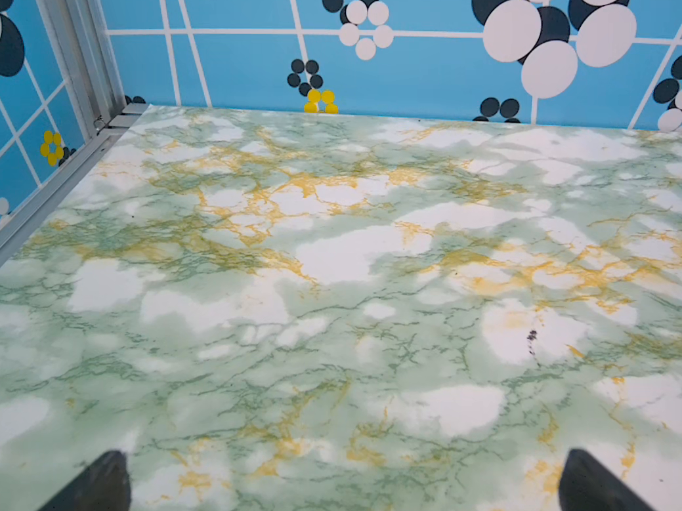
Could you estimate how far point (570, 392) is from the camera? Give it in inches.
8.9 inches

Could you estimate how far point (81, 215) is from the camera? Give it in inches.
12.4 inches

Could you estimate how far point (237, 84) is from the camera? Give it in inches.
18.1 inches

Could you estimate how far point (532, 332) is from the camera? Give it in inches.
9.9 inches

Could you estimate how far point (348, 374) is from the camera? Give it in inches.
9.1 inches

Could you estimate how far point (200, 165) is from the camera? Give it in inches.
14.4 inches

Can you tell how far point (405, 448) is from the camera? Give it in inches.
8.1 inches

